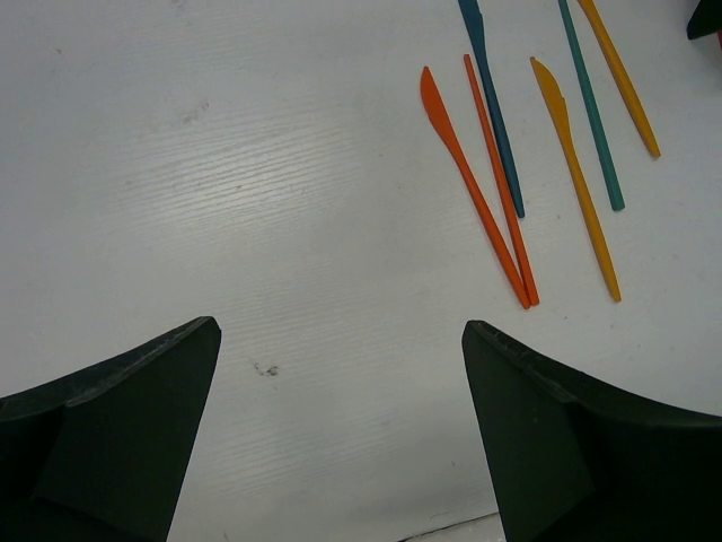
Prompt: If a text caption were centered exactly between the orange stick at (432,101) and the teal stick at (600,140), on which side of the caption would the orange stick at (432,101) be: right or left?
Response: left

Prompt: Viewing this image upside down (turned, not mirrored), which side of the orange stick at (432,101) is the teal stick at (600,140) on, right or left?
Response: left

